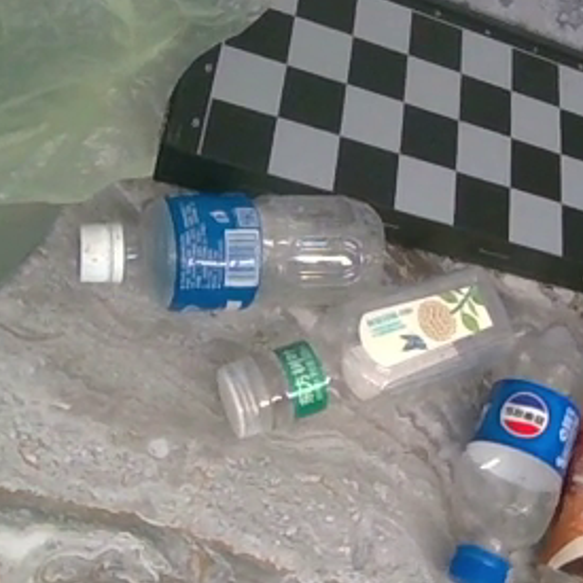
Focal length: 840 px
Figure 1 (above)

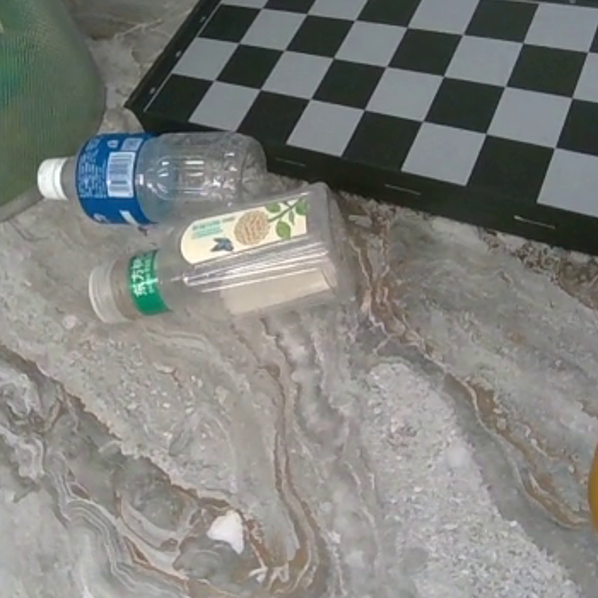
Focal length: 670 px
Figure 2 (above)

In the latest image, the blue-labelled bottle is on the left.
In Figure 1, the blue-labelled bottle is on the right.
